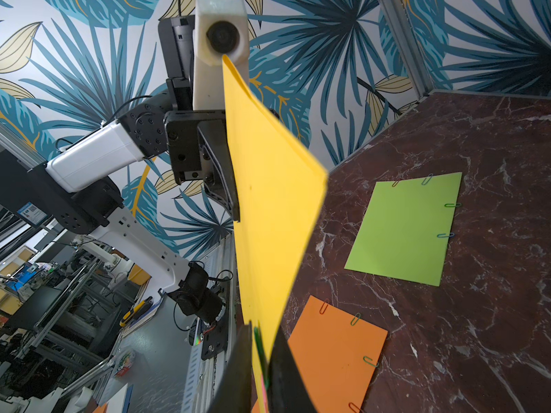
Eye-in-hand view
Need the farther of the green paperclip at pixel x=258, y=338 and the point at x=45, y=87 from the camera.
The point at x=45, y=87.

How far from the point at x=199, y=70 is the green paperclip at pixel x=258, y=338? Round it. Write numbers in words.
Seventeen centimetres.

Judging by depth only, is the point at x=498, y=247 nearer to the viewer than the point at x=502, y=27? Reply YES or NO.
YES.

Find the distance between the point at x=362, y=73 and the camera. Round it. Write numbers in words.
Sixty-eight centimetres.

